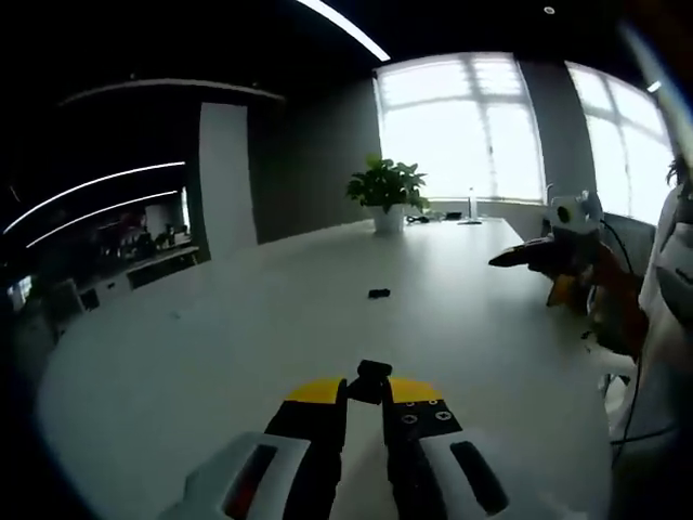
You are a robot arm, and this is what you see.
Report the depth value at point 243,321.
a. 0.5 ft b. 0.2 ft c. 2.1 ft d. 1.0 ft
d

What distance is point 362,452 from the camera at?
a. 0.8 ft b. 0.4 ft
b

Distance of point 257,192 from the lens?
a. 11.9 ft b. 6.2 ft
a

